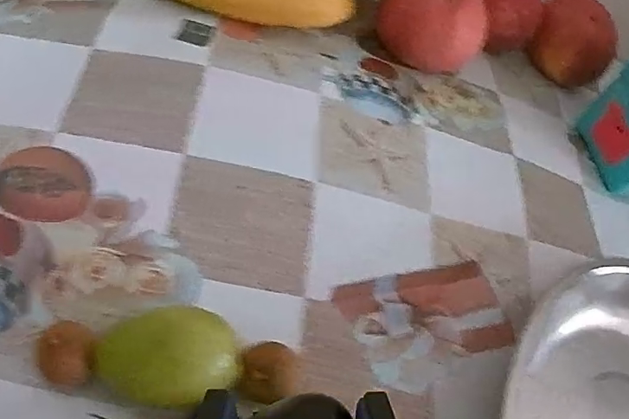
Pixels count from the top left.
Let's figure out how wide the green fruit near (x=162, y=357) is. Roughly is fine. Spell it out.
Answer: four centimetres
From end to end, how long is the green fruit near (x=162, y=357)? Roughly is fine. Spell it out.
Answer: five centimetres
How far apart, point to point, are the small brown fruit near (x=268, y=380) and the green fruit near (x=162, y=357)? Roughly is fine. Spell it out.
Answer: four centimetres
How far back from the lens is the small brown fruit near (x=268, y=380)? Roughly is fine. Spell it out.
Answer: twenty centimetres
